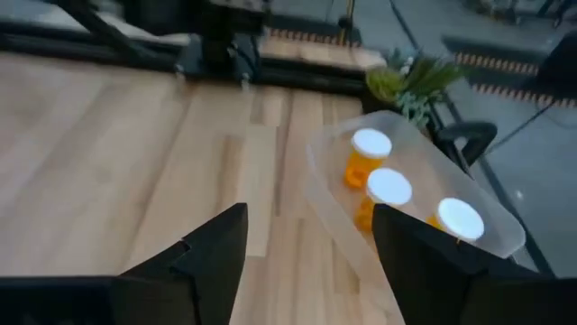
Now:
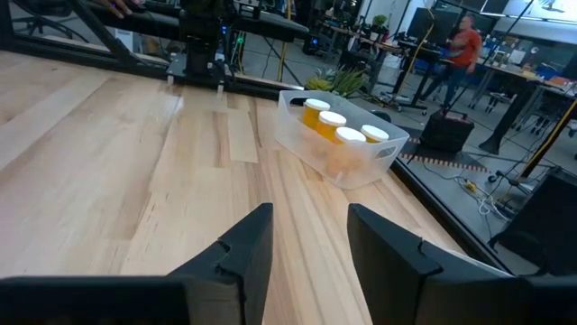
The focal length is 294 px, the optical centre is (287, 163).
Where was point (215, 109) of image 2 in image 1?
[231, 131]
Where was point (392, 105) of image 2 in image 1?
[508, 16]
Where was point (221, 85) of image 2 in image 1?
[245, 80]
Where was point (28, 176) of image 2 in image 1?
out of view
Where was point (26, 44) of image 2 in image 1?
[15, 39]
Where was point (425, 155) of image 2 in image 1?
[542, 91]
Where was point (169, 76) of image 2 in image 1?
[179, 74]
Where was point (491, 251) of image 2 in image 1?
out of view
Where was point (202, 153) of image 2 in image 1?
hidden
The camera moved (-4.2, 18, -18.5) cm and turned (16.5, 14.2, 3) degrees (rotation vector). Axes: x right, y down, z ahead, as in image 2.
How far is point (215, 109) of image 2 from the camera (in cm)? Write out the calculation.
In image 1: (231, 131)
Lens distortion: small
Corrected for the turn = (231, 131) rotated by (-16.5, -14.2, -3) degrees = (149, 223)
Parallax in y = 223 − 109 = 114 px
Pixels from centre = 223 − 163 = 60 px
Depth = (focal length × move down − pixels from centre × move ahead) / parallax = (294 × 18 − 60 × (-18.5)) / 114 = (5292 − (-1110)) / 114 = 6402 / 114 = 56.2 cm
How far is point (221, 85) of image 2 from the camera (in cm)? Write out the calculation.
In image 1: (245, 80)
Lens distortion: small
Corrected for the turn = (245, 80) rotated by (-16.5, -14.2, -3) degrees = (167, 169)
Parallax in y = 169 − 85 = 84 px
Pixels from centre = 169 − 163 = 6 px
Depth = (focal length × move down − pixels from centre × move ahead) / parallax = (294 × 18 − 6 × (-18.5)) / 84 = (5292 − (-111)) / 84 = 5403 / 84 = 64.3 cm
